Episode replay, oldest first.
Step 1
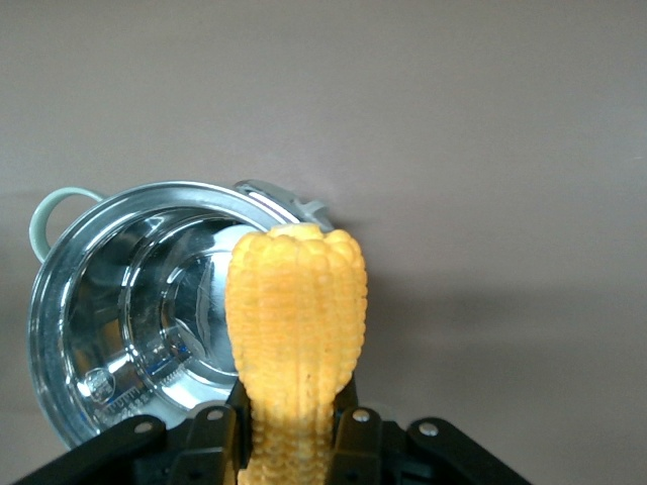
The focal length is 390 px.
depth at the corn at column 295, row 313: 12.0 cm
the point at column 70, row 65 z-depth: 41.5 cm
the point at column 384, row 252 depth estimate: 39.0 cm
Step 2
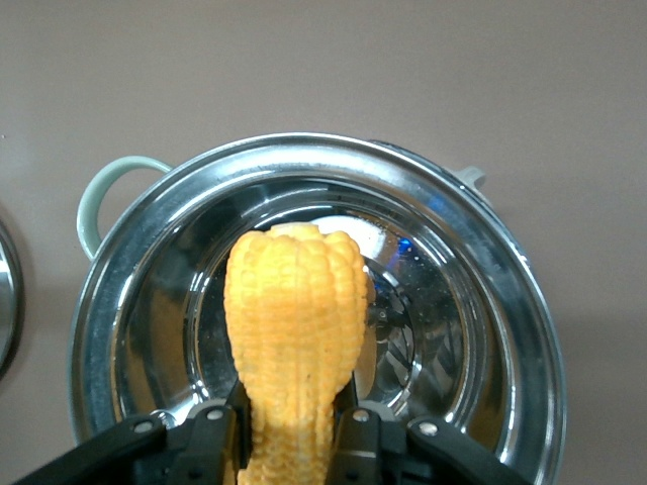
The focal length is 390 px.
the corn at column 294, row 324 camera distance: 12.0 cm
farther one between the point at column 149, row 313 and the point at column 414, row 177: the point at column 149, row 313
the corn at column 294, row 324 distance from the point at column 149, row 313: 12.7 cm
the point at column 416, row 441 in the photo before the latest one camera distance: 10.5 cm
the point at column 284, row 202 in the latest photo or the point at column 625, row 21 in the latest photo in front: the point at column 284, row 202 in the latest photo
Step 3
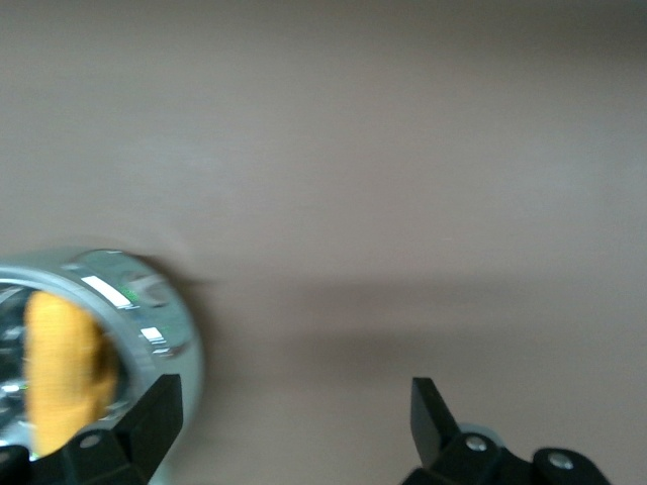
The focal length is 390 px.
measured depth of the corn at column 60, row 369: 34.2 cm
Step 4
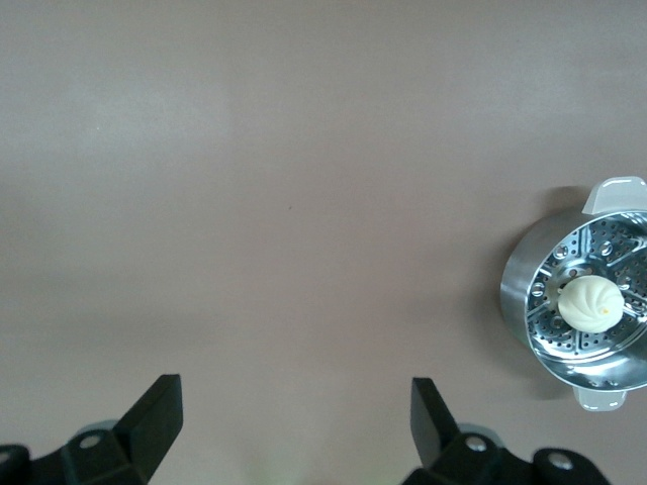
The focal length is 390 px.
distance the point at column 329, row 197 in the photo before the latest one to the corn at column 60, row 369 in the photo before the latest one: 30.0 cm
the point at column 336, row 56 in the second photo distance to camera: 31.9 cm
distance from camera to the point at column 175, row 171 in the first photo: 40.8 cm
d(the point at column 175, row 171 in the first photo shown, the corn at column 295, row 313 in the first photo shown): 33.9 cm
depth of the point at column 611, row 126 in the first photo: 36.1 cm
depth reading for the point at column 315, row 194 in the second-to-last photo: 42.5 cm
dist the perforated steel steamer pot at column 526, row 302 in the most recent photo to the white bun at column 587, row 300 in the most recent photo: 10.2 cm
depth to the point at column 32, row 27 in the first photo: 41.8 cm
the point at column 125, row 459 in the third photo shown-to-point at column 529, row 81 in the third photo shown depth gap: 32.8 cm
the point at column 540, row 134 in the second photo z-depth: 28.8 cm
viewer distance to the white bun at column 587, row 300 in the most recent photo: 51.4 cm
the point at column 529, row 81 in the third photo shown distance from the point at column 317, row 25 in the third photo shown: 24.1 cm
